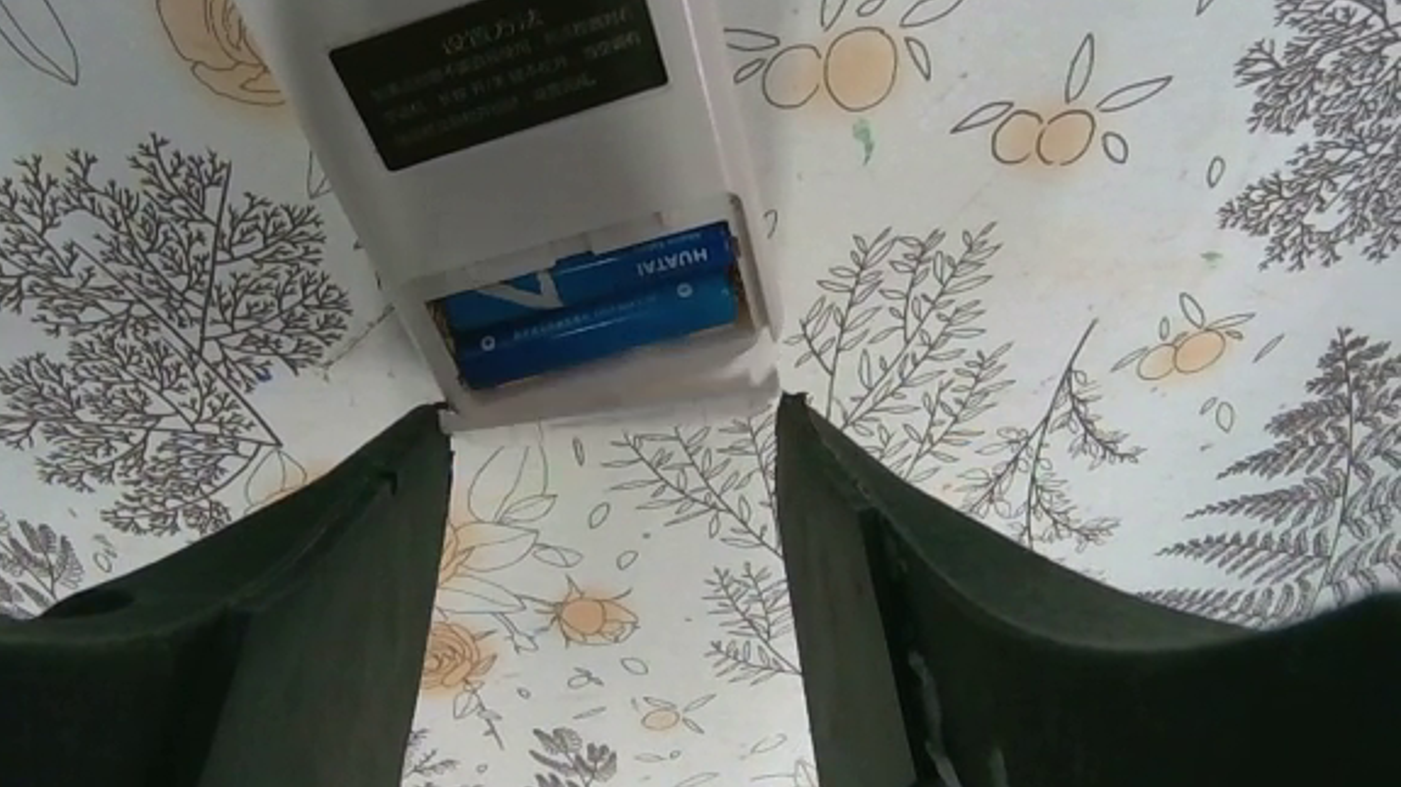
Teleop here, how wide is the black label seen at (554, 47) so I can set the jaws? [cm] 1.6 cm.
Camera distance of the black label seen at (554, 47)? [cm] 11.2 cm.
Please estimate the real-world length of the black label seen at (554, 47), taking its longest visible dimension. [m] 0.036 m.
